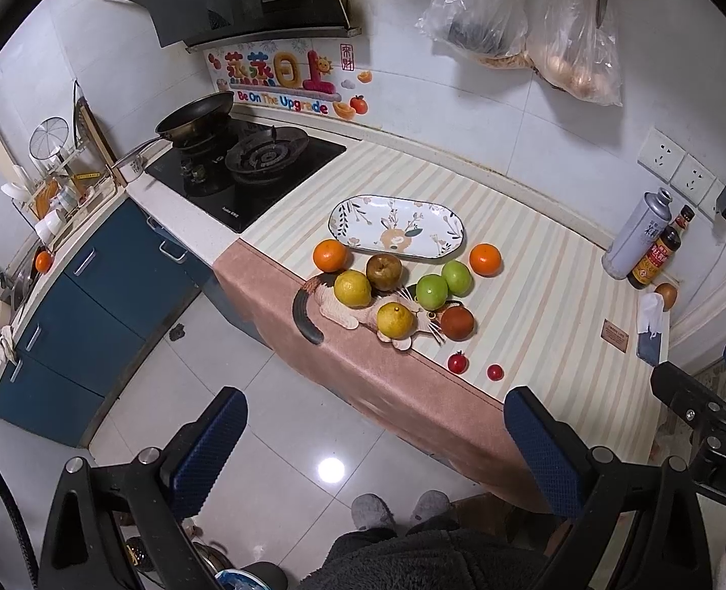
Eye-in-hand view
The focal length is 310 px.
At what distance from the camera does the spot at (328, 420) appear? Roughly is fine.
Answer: 120 cm
